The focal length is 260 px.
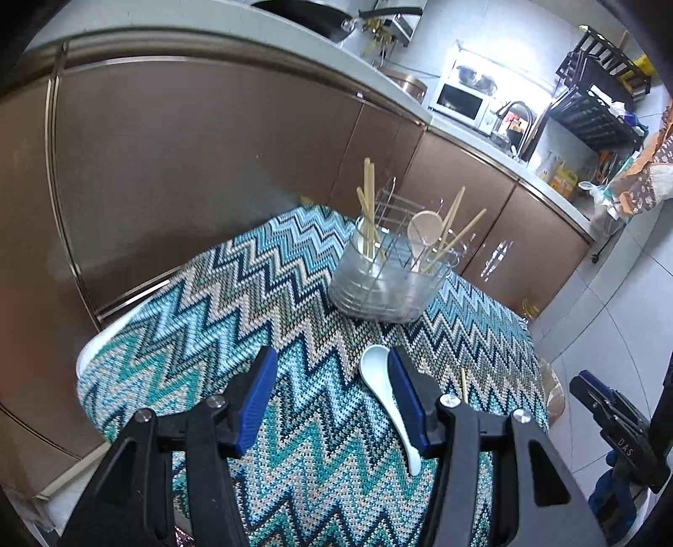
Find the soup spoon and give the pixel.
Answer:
(389, 404)

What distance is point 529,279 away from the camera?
2.986ft

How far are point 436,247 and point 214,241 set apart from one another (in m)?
0.330

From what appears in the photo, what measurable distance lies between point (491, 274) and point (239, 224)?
1.066m

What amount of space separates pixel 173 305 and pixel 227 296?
0.069 m

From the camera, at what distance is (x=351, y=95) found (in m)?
0.423

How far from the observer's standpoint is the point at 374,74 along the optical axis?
0.412 meters

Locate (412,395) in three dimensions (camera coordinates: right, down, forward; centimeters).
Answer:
(2.9, 4.0, 8.4)

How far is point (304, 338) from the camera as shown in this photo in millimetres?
288

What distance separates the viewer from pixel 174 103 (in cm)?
18.8

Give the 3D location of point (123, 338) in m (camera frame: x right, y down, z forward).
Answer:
(-0.215, 0.056, 0.196)

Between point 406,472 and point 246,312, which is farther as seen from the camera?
point 246,312

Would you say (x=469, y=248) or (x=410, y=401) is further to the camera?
(x=469, y=248)

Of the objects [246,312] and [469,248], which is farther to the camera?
[469,248]

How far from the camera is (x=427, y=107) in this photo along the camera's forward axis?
1255mm

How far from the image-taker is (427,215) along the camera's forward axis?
30.2cm

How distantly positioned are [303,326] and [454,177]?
0.978m

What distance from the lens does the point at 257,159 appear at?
0.352 m
